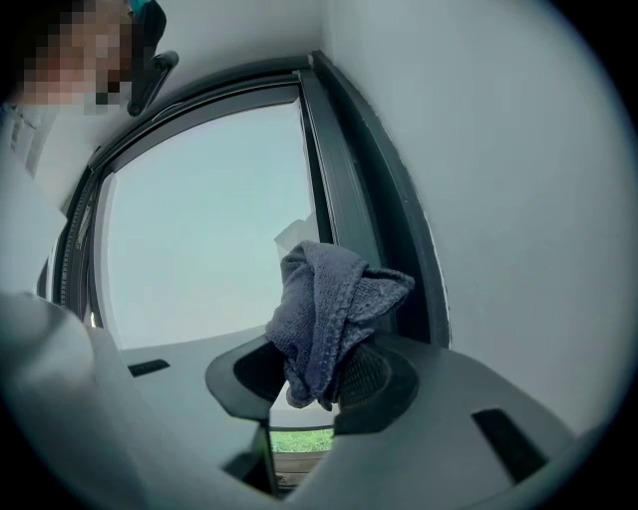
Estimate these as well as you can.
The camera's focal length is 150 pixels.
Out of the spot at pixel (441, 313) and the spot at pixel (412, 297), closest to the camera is the spot at pixel (441, 313).
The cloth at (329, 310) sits 2.8 inches from the camera.
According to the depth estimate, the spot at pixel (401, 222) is 3.9 inches from the camera.
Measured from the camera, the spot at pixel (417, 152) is 3.6 inches away.
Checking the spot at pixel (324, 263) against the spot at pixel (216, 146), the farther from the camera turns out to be the spot at pixel (216, 146).
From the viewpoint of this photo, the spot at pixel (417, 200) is 3.8 inches away.
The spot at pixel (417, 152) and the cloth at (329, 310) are 5.0 inches apart.
